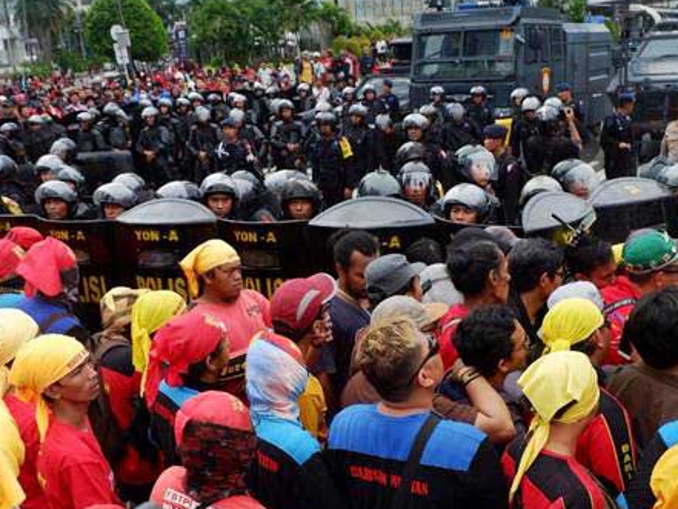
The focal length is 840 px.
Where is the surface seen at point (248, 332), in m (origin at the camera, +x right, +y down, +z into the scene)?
(-0.48, 0.41, 4.42)

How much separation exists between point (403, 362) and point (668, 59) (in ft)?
46.1

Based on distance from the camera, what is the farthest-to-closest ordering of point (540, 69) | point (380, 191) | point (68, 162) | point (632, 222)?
point (540, 69), point (68, 162), point (380, 191), point (632, 222)

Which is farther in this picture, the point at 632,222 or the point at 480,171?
the point at 480,171

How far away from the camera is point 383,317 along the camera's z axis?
123 inches

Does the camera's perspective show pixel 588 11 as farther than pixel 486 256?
Yes

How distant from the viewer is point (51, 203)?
7385 millimetres

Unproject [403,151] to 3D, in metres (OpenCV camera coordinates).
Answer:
(0.70, -1.12, 9.19)

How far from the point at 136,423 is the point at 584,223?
2.96 metres

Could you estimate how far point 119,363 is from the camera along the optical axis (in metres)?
4.04

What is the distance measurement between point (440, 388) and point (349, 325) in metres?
1.14

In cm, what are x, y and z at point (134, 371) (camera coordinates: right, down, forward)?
(-99, 56, 405)

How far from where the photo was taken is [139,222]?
6273 mm

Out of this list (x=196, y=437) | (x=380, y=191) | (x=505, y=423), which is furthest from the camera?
(x=380, y=191)

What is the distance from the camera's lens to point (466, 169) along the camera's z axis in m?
7.51

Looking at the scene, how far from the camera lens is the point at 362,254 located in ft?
14.8

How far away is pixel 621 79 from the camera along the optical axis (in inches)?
598

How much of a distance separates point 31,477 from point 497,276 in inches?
88.1

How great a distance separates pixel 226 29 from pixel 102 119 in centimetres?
3395

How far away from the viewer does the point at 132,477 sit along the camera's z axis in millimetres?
4031

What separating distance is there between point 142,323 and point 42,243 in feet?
4.15

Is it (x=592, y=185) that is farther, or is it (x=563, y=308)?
(x=592, y=185)

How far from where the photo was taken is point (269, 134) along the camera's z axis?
16.2 metres
